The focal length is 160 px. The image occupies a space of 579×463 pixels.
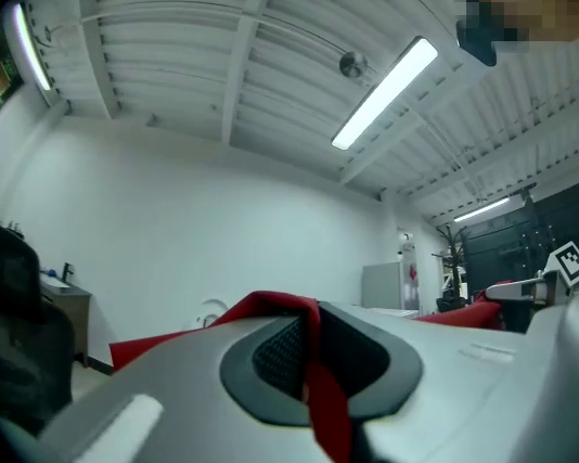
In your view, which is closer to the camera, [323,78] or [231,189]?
[323,78]

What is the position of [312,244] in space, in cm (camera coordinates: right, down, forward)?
(26.6, 15.1, 185.1)

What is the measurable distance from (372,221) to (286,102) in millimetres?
2039

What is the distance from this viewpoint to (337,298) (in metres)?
1.749

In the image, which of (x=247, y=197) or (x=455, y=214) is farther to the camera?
(x=455, y=214)

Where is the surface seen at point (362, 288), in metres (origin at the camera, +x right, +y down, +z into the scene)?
(0.907, 0.736, 1.872)

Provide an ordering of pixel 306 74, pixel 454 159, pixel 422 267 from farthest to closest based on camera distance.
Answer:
pixel 422 267 → pixel 454 159 → pixel 306 74

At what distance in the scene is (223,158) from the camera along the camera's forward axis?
1.769 metres

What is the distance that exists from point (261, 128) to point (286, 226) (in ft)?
4.021

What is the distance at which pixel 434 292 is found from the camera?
7.550 ft

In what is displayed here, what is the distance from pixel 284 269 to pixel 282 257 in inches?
4.89

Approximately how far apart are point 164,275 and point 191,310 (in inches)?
14.85

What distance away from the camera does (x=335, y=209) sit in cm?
214.3

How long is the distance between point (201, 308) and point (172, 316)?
293 mm

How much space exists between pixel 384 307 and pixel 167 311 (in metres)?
2.120

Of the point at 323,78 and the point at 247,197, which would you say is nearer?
the point at 323,78

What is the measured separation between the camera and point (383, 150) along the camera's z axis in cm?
158.2

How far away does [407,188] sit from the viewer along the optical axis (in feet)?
7.950

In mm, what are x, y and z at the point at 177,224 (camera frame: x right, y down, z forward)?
(-1056, -53, 1400)

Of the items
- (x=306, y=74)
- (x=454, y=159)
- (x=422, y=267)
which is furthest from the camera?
(x=422, y=267)

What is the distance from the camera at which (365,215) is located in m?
2.353

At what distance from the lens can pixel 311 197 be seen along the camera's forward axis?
2050 mm

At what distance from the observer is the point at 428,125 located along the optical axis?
1.070 metres
